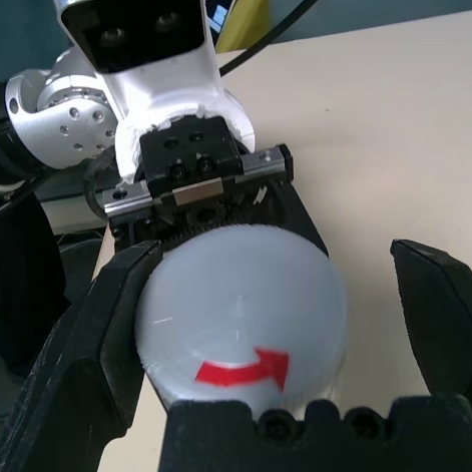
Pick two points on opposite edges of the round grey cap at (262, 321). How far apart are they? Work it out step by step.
True size ≈ 5.0 cm
Opposite edges: (135, 321), (348, 321)
Apparent size = 348 − 135 = 213 px
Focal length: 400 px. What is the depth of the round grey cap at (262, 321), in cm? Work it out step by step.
Distance from the camera = focal length × true size / apparent size = 400 × 5.0 / 213 = 9.4 cm
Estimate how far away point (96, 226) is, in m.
1.402
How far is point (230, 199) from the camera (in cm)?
16.5
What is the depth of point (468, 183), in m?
0.330
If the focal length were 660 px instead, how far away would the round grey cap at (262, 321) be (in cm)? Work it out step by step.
Distance from the camera = focal length × true size / apparent size = 660 × 5.0 / 213 = 15.5 cm
